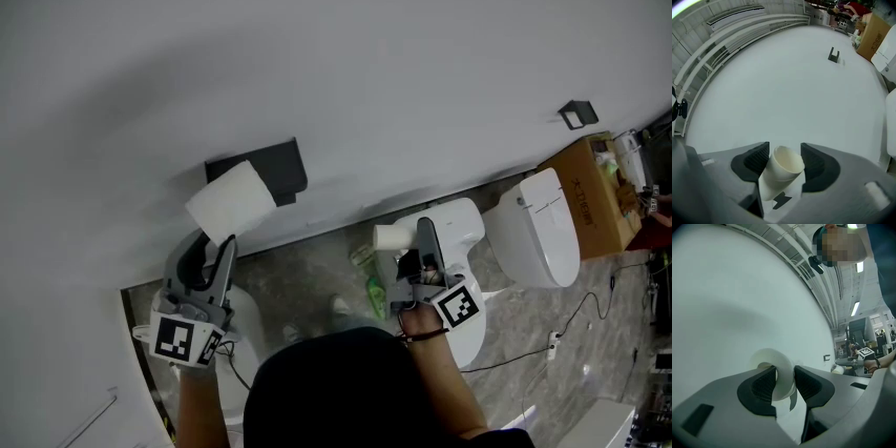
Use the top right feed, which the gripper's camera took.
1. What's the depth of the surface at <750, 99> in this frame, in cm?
~37.8 cm
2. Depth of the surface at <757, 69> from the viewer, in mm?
~469 mm
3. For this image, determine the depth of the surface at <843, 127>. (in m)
~0.268 m
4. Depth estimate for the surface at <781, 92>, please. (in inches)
~14.6 in
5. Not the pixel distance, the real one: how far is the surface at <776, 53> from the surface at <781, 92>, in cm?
~50.0 cm
